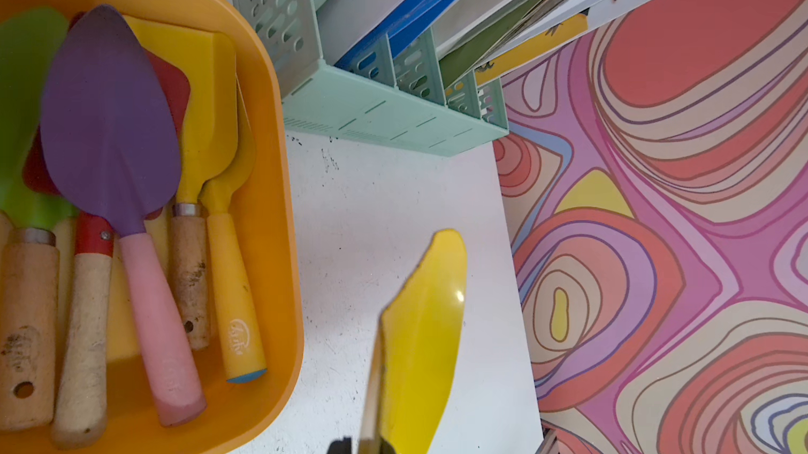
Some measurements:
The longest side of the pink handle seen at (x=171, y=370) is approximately 4.0 inches.
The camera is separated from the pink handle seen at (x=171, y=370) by 7.8 inches.
